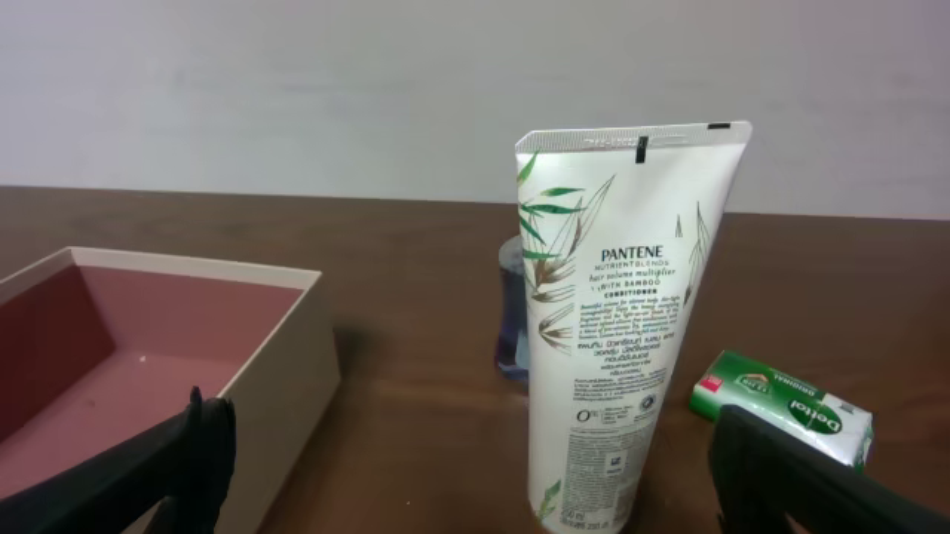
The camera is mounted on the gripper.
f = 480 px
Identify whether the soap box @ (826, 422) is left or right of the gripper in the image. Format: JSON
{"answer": "right"}
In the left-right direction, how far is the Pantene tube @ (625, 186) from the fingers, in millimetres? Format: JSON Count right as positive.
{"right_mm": 48}
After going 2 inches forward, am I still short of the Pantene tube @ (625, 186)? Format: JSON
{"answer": true}
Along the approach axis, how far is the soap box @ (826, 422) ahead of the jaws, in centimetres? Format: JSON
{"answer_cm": 14}
